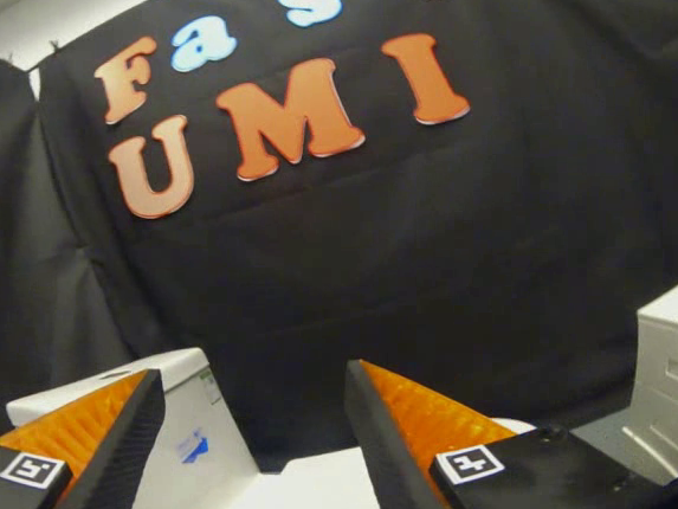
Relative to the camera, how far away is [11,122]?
98.3 cm

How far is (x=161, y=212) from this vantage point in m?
1.160

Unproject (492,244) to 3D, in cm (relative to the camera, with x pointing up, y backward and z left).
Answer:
(2.3, -105.7, -44.6)

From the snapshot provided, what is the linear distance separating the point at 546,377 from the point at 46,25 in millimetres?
2833

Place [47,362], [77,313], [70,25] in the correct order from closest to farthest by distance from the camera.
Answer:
[47,362]
[77,313]
[70,25]

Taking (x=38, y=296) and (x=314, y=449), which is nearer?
(x=38, y=296)

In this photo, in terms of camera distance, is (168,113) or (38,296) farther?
(168,113)

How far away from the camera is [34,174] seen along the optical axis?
3.450ft

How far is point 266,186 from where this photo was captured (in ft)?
3.680

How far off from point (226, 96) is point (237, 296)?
2.427ft

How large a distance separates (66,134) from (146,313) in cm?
86.0

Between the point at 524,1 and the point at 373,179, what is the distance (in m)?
0.992

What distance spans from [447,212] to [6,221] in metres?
1.371

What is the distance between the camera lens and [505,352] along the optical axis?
3.450 ft

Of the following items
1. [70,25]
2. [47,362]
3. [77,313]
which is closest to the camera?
[47,362]

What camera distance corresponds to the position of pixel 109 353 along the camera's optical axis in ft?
3.627

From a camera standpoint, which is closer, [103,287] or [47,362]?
[47,362]

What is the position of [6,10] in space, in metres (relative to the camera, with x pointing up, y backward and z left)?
(1.800, -1.274, 2.048)

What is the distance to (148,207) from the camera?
3.815 ft

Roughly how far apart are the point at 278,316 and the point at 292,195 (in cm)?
41.6

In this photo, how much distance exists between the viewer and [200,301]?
46.29 inches

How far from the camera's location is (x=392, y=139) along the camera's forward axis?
1.081 m

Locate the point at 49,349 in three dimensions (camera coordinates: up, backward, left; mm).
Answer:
(-372, -919, 863)
